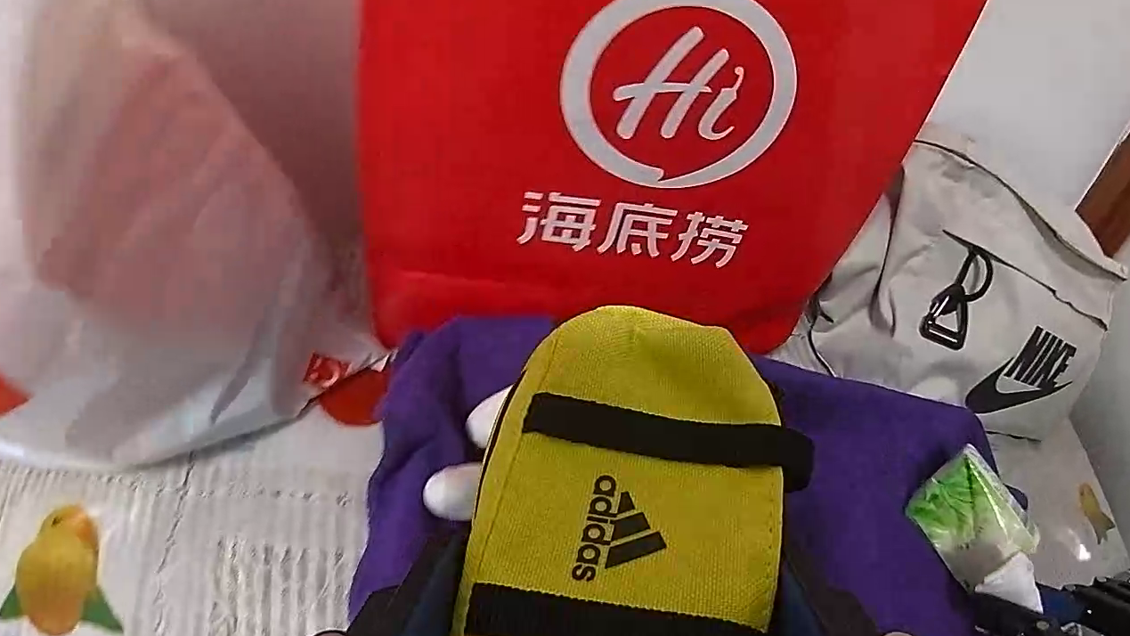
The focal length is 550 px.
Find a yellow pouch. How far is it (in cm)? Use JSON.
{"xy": [613, 612], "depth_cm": 10.0}
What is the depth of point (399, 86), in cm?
15.4
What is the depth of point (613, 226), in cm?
21.6
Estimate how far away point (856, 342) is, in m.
0.313
